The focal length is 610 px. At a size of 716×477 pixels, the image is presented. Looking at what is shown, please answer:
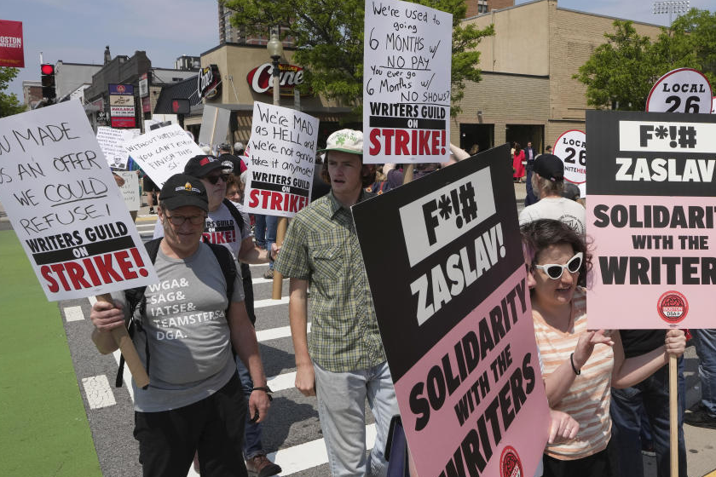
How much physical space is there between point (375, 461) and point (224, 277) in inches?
49.7

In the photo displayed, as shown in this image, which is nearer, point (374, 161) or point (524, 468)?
point (524, 468)

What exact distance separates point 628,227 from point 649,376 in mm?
822

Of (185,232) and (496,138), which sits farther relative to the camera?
(496,138)

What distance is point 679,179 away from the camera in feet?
9.29

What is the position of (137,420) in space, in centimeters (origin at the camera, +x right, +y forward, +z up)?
(-103, 285, -85)

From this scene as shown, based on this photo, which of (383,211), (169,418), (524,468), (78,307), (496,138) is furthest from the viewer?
(496,138)

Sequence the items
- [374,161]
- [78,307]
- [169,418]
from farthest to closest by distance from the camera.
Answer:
[78,307] > [374,161] > [169,418]

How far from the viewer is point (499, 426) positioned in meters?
1.63

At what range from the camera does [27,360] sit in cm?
658

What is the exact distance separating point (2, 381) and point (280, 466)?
11.2 ft

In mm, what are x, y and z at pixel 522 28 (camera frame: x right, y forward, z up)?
(10374, 38838, 13272)

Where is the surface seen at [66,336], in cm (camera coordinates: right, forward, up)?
(-355, 745, -120)

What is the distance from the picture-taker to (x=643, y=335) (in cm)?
304

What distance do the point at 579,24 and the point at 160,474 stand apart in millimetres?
40800

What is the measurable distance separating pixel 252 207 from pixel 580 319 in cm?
359

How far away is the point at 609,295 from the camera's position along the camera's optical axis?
2680 mm

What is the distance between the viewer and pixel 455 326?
147 cm

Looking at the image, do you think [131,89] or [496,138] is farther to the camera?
[131,89]

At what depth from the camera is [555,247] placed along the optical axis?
247cm

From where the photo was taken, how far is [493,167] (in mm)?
1749

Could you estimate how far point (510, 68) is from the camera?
39986 mm

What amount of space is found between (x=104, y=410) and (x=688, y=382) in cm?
518
